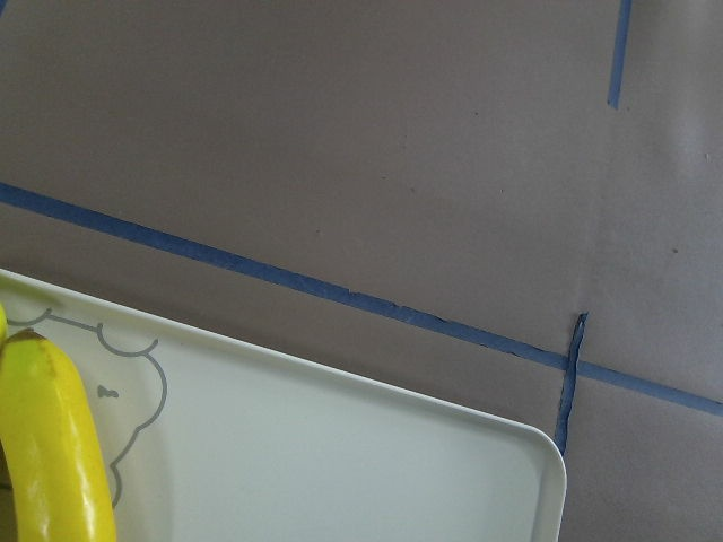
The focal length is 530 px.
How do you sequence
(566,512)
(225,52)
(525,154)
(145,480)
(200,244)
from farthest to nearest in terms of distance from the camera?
(525,154) → (566,512) → (225,52) → (200,244) → (145,480)

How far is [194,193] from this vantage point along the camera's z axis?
305 mm

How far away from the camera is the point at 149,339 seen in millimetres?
285

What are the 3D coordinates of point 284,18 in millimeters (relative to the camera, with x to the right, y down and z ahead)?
(-50, -165, 338)

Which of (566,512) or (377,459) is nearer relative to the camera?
(377,459)

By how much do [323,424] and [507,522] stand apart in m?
0.136

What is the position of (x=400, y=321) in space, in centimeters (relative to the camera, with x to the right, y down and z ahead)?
(2.4, 3.0, 33.2)

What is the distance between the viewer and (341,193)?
33.2 centimetres

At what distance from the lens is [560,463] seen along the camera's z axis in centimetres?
33.9

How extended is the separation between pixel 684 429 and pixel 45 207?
447mm

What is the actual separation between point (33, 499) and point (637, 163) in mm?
445

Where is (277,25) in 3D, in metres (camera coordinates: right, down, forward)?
(-0.054, -0.159, 0.336)

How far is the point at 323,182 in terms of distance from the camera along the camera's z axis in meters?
0.330

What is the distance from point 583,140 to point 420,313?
0.191 meters

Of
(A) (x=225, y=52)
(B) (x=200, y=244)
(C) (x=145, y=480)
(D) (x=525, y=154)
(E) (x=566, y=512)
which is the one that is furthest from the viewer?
(D) (x=525, y=154)

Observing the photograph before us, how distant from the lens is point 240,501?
286mm

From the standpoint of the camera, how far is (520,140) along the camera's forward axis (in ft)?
1.247

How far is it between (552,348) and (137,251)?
0.274m

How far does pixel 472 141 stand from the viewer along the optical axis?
368mm

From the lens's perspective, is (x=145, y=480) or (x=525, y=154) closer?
(x=145, y=480)

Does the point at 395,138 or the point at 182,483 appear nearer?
the point at 182,483

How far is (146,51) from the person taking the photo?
308 millimetres

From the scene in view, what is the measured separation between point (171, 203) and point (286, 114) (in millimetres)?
91
